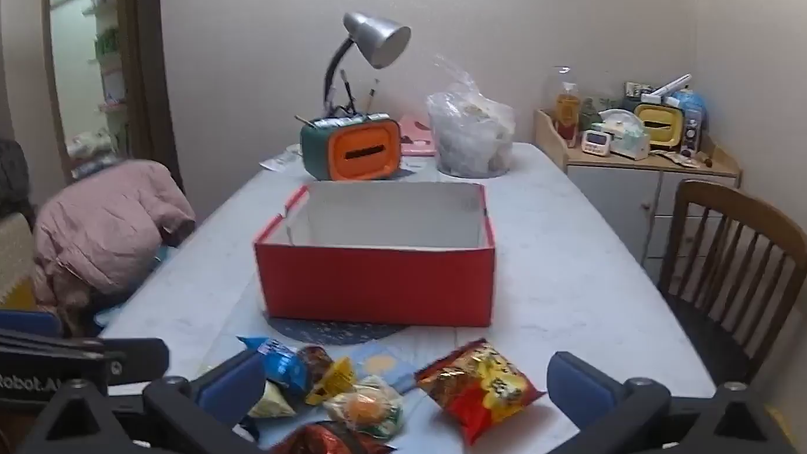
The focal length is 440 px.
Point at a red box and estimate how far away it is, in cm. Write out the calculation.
Position in the image: (351, 252)
Opposite edges: (254, 249), (494, 255)
Apparent size = sqrt((494 - 254)**2 + (255 - 249)**2) = 240 px
True size ~ 27.1 cm
Depth = focal length * true size / apparent size = 440 * 27.1 / 240 = 49.7 cm
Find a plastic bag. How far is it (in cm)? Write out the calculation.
Position in the image: (471, 128)
Opposite edges: (428, 113), (514, 126)
Apparent size = sqrt((514 - 428)**2 + (126 - 113)**2) = 87 px
True size ~ 20.4 cm
Depth = focal length * true size / apparent size = 440 * 20.4 / 87 = 103.2 cm
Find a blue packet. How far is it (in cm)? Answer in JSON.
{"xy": [286, 370], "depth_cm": 37.3}
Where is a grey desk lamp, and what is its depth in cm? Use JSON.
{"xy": [380, 41], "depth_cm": 96.2}
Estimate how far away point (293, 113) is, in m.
1.333
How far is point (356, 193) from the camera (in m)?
0.663
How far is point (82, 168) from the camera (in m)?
2.796
